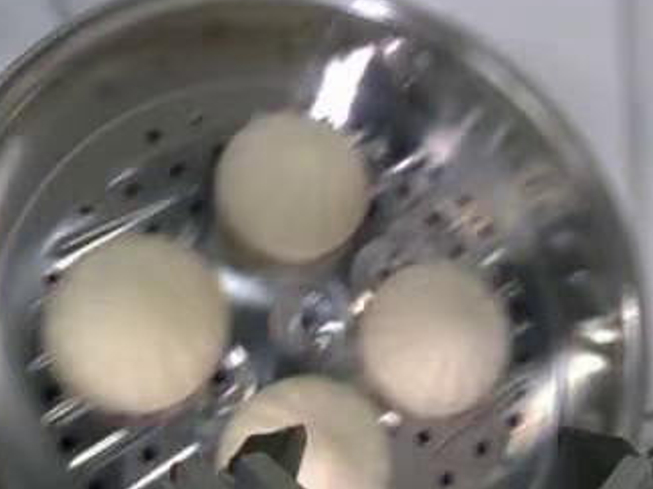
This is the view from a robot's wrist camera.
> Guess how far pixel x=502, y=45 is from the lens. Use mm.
approximately 639 millimeters
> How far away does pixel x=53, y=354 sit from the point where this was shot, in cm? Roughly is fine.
approximately 28 centimeters
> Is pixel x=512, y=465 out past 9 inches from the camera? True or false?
true
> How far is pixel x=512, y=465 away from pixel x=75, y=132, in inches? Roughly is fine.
approximately 10 inches
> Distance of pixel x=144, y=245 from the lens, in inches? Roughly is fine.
approximately 11 inches
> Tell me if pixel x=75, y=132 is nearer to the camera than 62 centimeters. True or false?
true
